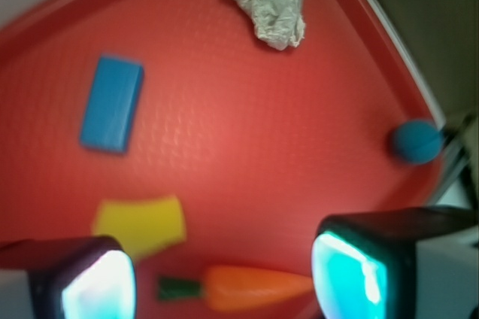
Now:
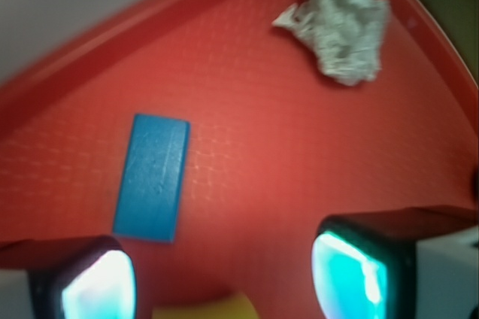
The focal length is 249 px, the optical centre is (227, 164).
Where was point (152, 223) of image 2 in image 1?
[108, 139]
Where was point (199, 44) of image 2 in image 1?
[158, 5]
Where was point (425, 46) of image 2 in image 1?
[358, 23]
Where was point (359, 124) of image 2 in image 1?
[286, 82]
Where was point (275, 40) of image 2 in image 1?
[222, 7]
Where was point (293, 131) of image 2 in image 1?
[229, 82]
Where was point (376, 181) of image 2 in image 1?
[295, 129]
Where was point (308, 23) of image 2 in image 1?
out of view
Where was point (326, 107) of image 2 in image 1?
[260, 66]
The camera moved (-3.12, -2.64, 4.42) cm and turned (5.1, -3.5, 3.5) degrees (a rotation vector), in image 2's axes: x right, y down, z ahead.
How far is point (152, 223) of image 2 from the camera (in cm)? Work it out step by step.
Same point in image 1: (108, 139)
Lens distortion: small
Without the rotation = (108, 139) rotated by (-5.1, 3.5, -3.5) degrees = (126, 168)
Parallax in y = 168 − 223 = -55 px
Pixels from centre = 168 − 164 = 4 px
Depth = (focal length × move down − pixels from centre × move ahead) ÷ parallax = (249 × (-2.64) − 4 × 4.42) ÷ (-55) = (-657.36 − 17.68) ÷ (-55) = -675.04 ÷ (-55) = 12.3 cm
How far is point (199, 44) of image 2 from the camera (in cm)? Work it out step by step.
Same point in image 1: (158, 5)
Lens distortion: too large to triangulate
Depth by eye ≈ 15.5 cm
